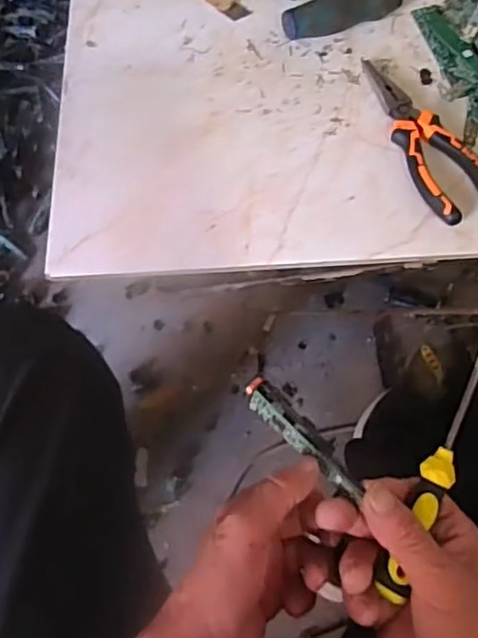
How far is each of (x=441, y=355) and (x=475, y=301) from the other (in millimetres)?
94

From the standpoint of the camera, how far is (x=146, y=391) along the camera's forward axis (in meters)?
0.879

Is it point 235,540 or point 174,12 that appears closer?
point 235,540

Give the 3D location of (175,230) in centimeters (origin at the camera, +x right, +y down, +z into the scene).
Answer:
(-4.6, -6.5, 47.1)

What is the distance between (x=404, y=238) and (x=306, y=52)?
183 mm

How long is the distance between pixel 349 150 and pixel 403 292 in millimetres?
457

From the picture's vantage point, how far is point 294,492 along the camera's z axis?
1.209 feet

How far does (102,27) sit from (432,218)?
1.023 ft

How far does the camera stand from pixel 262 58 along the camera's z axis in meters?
0.511

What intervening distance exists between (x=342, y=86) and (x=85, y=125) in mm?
206

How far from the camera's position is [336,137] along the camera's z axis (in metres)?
0.489

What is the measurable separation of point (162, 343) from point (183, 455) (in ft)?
0.493

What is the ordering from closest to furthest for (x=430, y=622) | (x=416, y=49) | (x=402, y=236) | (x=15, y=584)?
1. (x=430, y=622)
2. (x=15, y=584)
3. (x=402, y=236)
4. (x=416, y=49)

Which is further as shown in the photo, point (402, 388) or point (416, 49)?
point (402, 388)

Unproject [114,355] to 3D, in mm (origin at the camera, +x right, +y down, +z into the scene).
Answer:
(-165, 45, 894)

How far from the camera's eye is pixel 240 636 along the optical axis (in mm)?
355

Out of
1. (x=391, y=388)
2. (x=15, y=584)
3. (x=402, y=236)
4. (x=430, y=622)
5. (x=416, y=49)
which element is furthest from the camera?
(x=391, y=388)

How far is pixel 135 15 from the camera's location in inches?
20.64

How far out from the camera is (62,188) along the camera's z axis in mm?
475

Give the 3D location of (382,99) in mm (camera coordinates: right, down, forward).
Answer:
(116, -176, 498)

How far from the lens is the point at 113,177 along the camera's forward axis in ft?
1.581

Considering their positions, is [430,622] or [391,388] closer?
[430,622]

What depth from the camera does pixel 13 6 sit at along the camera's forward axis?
40.40 inches
